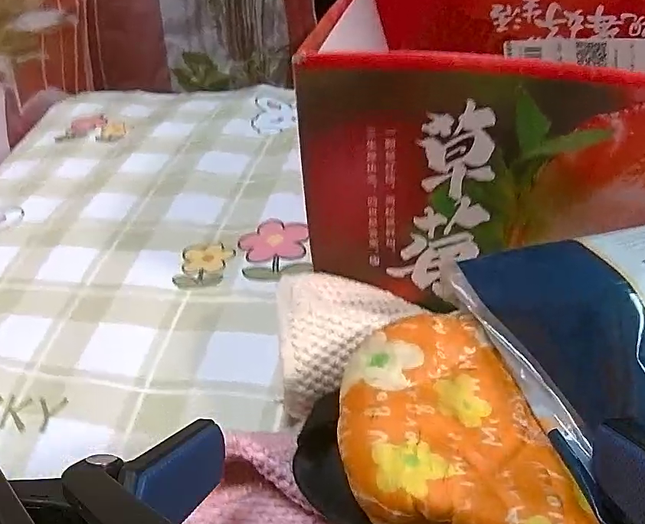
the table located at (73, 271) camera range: 32 centimetres
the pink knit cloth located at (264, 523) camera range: 17 centimetres
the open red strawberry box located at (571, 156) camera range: 20 centimetres
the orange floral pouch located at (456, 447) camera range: 14 centimetres
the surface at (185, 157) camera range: 43 centimetres
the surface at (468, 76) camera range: 19 centimetres
